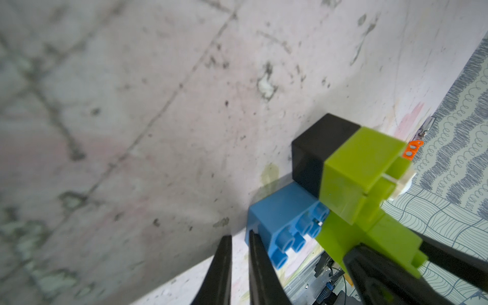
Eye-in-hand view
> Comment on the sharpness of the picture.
Somewhat blurry, especially on the left
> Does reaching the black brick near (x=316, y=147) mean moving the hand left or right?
right
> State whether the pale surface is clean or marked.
Marked with dark spots and lines
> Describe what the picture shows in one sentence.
A close view of blue, green and black toy building bricks near dark gripper fingers, over a pale, marked surface with patterned fabric to one side.
